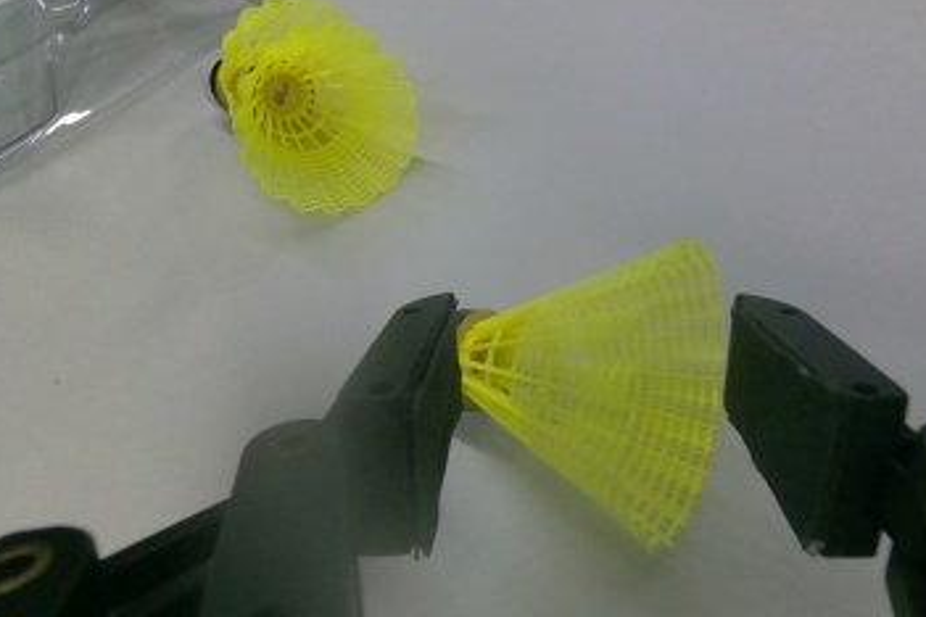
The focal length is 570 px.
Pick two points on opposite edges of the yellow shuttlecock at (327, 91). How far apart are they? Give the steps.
Real size ≈ 6.1 cm
Opposite edges: (242, 151), (383, 53)
Size in pixels = √((383 − 242)² + (151 − 53)²) = 172 px
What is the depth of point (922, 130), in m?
0.204
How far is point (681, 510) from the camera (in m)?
0.137
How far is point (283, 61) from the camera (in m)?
0.210
